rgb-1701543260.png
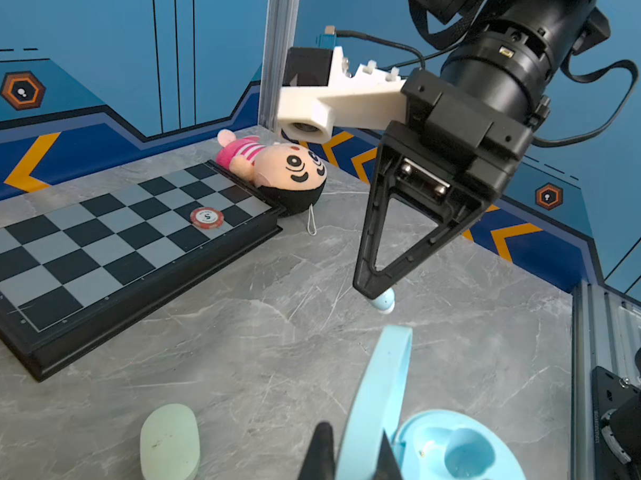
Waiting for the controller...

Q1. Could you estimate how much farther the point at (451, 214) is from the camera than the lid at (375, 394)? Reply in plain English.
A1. The point at (451, 214) sits 9.8 centimetres further back.

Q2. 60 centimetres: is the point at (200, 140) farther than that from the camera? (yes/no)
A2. yes

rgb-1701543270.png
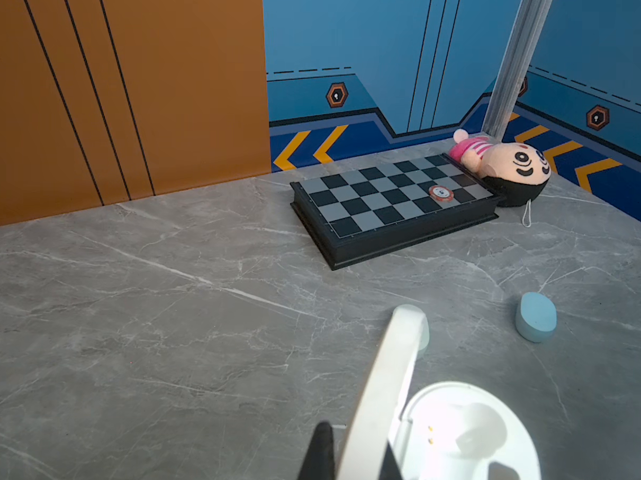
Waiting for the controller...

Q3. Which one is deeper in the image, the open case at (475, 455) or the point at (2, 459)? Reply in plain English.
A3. The point at (2, 459) is the farther one.

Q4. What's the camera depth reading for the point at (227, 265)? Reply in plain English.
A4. It's roughly 47.7 centimetres from the lens.

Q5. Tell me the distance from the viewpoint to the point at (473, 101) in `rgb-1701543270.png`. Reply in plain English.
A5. Looks like 83.2 centimetres.

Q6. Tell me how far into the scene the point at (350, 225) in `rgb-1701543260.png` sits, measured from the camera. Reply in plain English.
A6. That's 59.2 centimetres.

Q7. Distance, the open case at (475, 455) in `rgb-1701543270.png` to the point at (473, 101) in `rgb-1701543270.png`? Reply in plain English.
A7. Looks like 88.5 centimetres.

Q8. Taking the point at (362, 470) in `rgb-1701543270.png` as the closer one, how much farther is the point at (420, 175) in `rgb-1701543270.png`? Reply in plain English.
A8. It's 52.7 centimetres farther away.

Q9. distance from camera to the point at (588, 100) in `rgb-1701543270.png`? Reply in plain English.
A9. 68.4 centimetres or so.

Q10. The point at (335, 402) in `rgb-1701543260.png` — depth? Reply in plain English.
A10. That's 35.6 centimetres.

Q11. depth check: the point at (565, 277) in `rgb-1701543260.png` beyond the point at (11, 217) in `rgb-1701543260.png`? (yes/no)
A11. yes

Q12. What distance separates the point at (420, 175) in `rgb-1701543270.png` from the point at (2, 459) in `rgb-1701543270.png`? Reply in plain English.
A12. Estimated: 58.1 centimetres.

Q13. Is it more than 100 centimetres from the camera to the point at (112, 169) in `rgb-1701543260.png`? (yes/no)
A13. no

